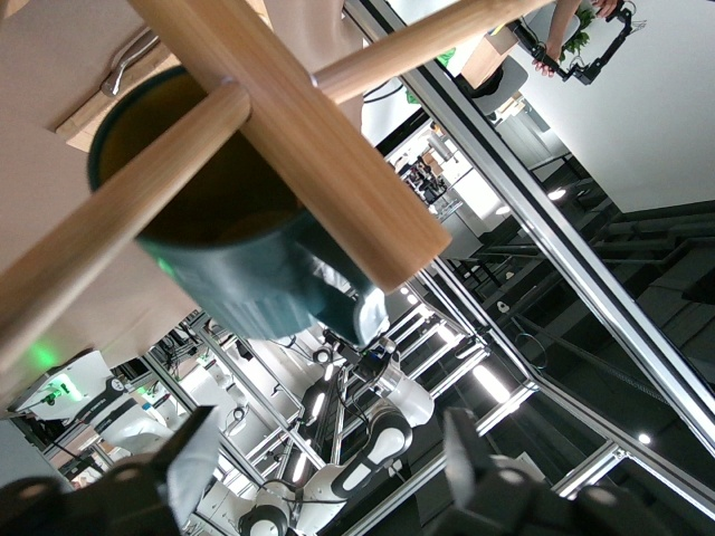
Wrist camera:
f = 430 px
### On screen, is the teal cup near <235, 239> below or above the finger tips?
Above.

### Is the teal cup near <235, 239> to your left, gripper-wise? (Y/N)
Y.

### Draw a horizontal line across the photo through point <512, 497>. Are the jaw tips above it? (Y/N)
Y.

